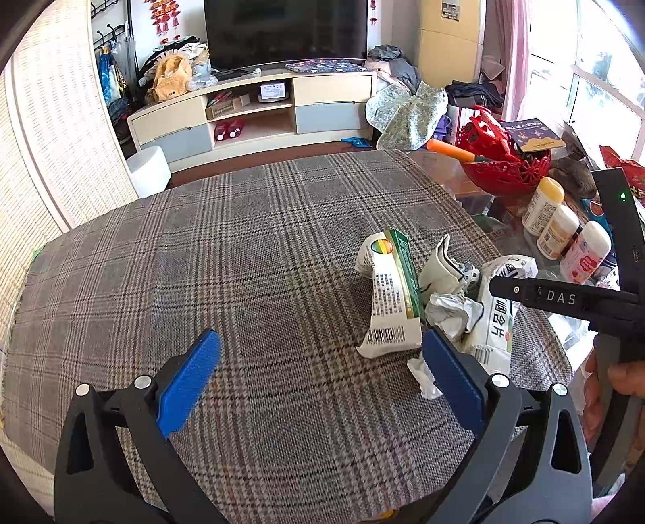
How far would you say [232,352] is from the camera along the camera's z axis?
0.702 ft

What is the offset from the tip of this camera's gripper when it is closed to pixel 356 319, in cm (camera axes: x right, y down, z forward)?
(3.2, 2.3, 10.5)

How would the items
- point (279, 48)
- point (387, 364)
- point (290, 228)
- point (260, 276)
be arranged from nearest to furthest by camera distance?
point (387, 364) < point (260, 276) < point (290, 228) < point (279, 48)

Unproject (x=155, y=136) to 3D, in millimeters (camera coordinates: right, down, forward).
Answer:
(-967, -709, 1053)

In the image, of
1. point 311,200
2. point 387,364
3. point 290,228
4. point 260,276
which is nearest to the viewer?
point 387,364

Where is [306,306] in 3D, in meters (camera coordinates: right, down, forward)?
(-0.017, 0.047, 0.248)

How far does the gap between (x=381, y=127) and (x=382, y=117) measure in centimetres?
6.6

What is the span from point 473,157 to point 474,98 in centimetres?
126.8

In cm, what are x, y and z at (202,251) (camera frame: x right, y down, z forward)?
(-16.0, -1.1, 30.0)

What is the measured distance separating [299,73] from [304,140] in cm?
42.4

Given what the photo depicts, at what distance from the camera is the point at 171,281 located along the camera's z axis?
0.880 ft

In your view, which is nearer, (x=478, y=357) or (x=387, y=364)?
(x=478, y=357)

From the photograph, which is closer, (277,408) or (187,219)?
(277,408)

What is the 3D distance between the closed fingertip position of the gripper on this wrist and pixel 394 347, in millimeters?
94

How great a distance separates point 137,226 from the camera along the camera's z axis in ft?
1.127

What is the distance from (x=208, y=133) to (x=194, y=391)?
1.476m

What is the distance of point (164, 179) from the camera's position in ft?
3.554

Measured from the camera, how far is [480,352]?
156mm

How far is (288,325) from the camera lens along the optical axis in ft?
0.768

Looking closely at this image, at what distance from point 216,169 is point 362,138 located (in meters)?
0.906

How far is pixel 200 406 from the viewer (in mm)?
176

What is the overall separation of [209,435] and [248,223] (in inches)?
10.52

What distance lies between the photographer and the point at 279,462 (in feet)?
0.487

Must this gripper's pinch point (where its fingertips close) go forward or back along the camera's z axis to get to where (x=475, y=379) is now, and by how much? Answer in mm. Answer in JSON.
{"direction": "back", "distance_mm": 65}

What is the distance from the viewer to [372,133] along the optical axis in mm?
1410

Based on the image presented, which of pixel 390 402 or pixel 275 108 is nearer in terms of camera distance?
pixel 390 402

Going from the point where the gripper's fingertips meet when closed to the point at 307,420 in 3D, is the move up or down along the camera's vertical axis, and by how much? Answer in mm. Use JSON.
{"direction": "down", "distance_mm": 98}
